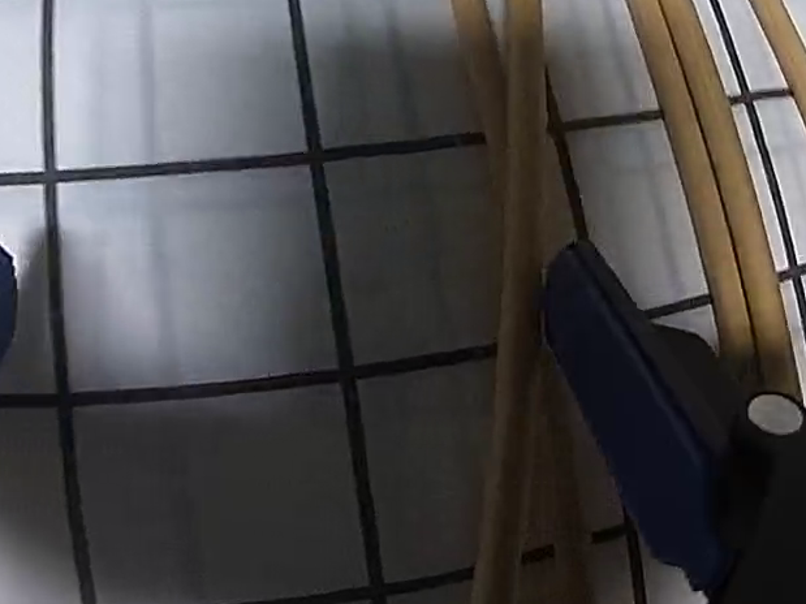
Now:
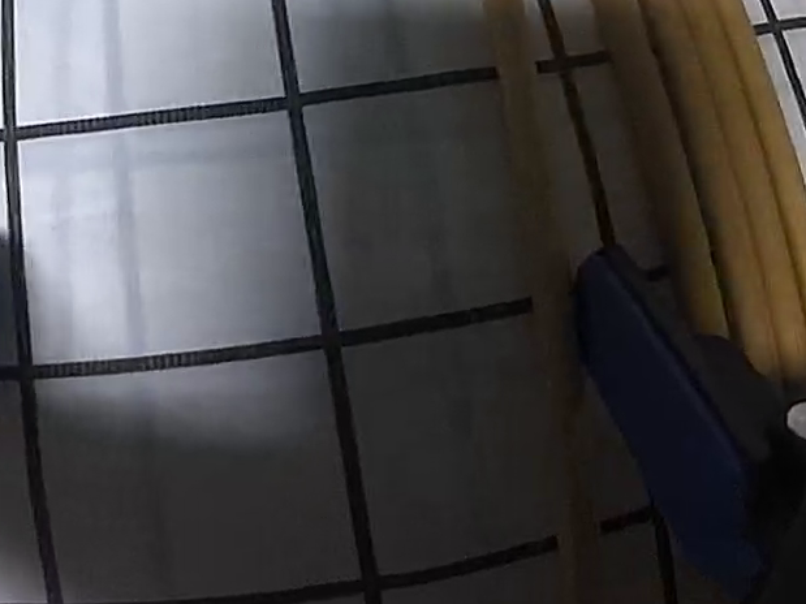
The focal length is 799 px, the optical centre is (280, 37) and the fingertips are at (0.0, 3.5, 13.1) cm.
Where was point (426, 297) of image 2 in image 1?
[431, 337]
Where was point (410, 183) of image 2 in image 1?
[420, 235]
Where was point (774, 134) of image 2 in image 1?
[739, 194]
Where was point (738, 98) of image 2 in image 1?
[710, 162]
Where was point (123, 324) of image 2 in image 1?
[154, 356]
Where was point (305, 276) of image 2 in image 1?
[324, 317]
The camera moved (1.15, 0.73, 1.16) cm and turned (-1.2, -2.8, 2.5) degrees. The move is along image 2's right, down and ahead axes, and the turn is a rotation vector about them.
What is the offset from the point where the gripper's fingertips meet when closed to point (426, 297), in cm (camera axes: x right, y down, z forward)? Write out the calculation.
In image 1: (431, 337)
Lens distortion: noticeable, but triangulation still works here
Corrected for the turn = (431, 337) rotated by (1.2, 2.8, -2.5) degrees = (483, 313)
Shift in x = 483 - 426 = 57 px
Pixels from centre = 483 - 280 = 203 px
Depth = (focal length * move right - pixels from centre * move ahead) / shift = (799 * 1.15 - 203 * 1.16) / 57 = (918.85 - 235.48) / 57 = 683.37 / 57 = 12.0 cm
Right of the camera: about 2.3 cm
Down from the camera: about 4.1 cm
Offset = (right, down, depth) - fingertips = (2.3, 4.1, 12.0) - (0.0, 3.5, 13.1) = (2.3, 0.6, -1.1) cm
If I closed now, would that point be between the fingertips? maybe
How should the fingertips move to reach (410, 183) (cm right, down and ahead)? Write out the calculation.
In image 1: (420, 235)
Lens distortion: small
Corrected for the turn = (420, 235) rotated by (1.2, 2.8, -2.5) degrees = (468, 212)
Shift in x = 468 - 410 = 58 px
Pixels from centre = 468 - 280 = 188 px
Depth = (focal length * move right - pixels from centre * move ahead) / shift = (799 * 1.15 - 188 * 1.16) / 58 = (918.85 - 218.08) / 58 = 700.77 / 58 = 12.1 cm
Right of the camera = (x - centre x) * depth / focal length = (410 - 280) * 12.1 / 799 = 2.0 cm
Down from the camera = (y - centre y) * depth / focal length = (183 - 37) * 12.1 / 799 = 2.2 cm
Offset = (right, down, depth) - fingertips = (2.0, 2.2, 12.1) - (0.0, 3.5, 13.1) = (2.0, -1.3, -1.0) cm
If I closed now, would that point be between the fingertips? maybe
